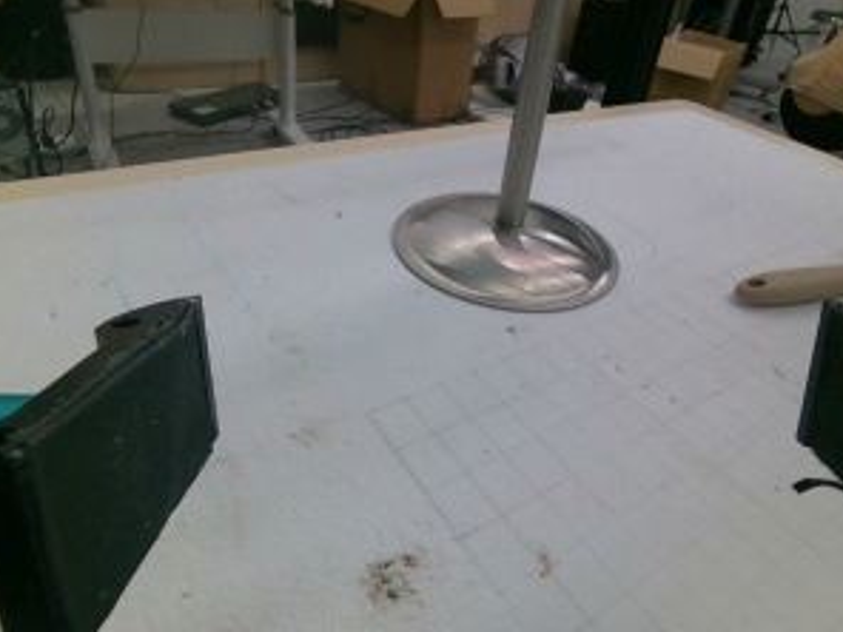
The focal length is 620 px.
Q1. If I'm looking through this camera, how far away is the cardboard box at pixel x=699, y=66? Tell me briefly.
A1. About 98.4 in from the camera.

